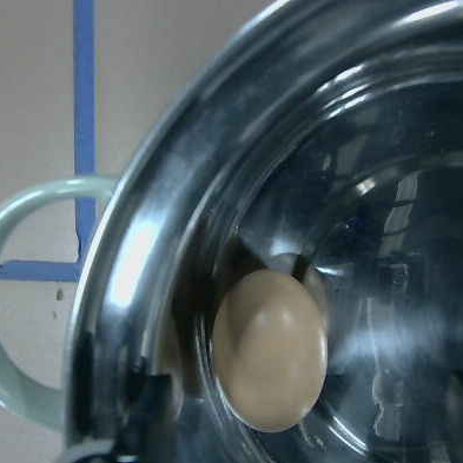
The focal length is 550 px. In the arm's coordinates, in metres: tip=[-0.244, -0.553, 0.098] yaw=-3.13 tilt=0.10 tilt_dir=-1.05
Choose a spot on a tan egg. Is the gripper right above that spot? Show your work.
Tan egg: pixel (268, 333)
Going straight down, the gripper lands at: (305, 361)
Error right in the image ≈ -0.012 m
Error up in the image ≈ 0.011 m
Image right, in the arm's axes = (cos(yaw), sin(yaw)) = (cos(-3.13), sin(-3.13)) = (-1.000, -0.012)
Image up, in the arm's axes = (-sin(yaw), cos(yaw)) = (0.012, -1.000)
Move = error right · image right + error up · image up = -0.012 · (-1.000, -0.012) + 0.011 · (0.012, -1.000) = (0.012, -0.011) m
Target = tip + move = (-0.244, -0.553) + (0.012, -0.011) = (-0.232, -0.564) m
Length of the move = √(0.012² + (-0.011)²) = 0.016 m
Lined up (within 0.02 m)? 0.016 < 0.02, so yes
